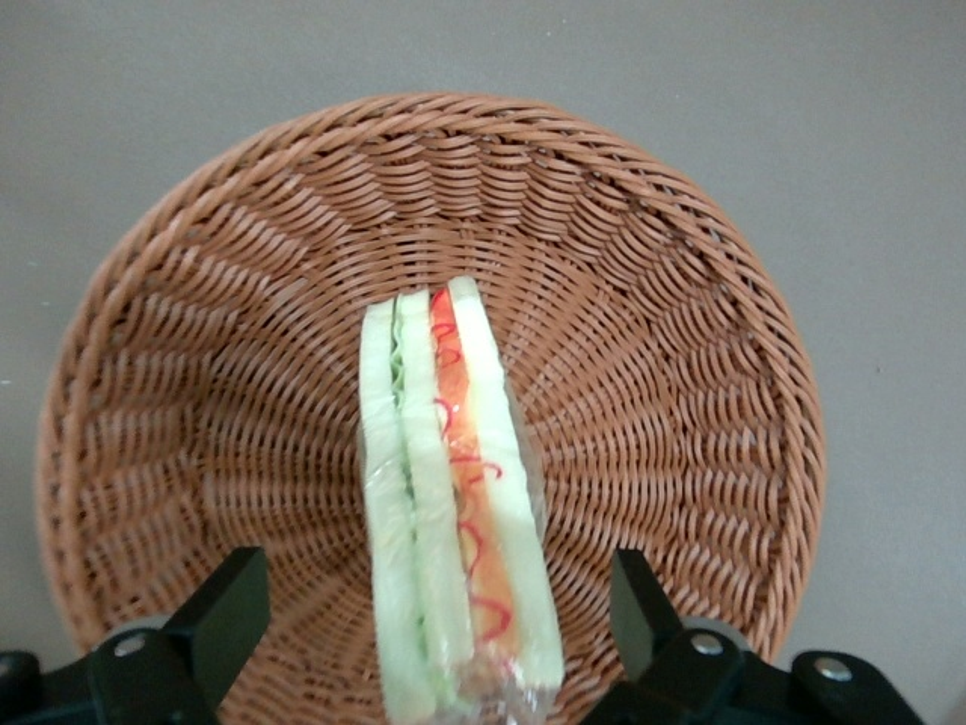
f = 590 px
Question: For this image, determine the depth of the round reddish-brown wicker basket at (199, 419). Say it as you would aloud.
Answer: twenty-five centimetres

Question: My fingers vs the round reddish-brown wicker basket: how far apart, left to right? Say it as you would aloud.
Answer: left by eleven centimetres

